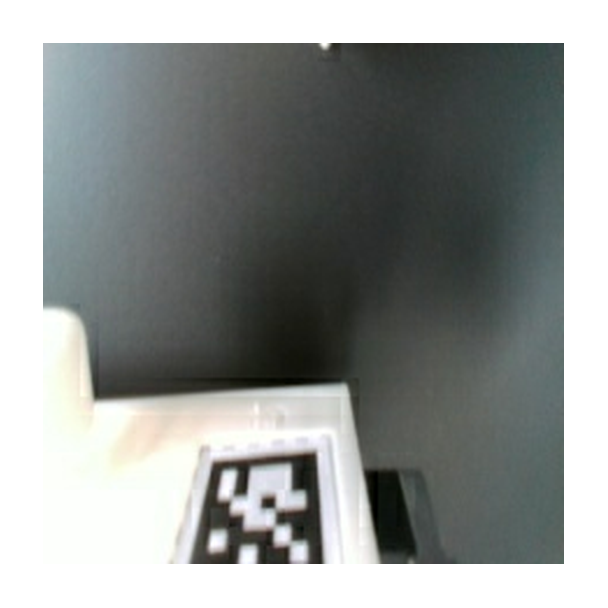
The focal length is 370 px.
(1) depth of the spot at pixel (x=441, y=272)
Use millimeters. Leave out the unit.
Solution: 100
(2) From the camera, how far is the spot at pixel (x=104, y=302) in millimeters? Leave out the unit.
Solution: 100
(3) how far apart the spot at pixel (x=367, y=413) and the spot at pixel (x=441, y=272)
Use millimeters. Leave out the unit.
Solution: 30
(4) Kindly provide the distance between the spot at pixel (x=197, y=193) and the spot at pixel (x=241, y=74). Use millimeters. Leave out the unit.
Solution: 20
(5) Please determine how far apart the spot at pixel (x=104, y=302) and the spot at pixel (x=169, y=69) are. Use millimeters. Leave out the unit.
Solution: 39
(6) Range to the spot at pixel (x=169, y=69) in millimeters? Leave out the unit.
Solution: 90
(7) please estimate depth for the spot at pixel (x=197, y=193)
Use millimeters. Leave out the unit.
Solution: 95
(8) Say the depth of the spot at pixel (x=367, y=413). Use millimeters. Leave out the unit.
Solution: 106
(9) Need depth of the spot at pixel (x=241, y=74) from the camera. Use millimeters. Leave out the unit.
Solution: 91
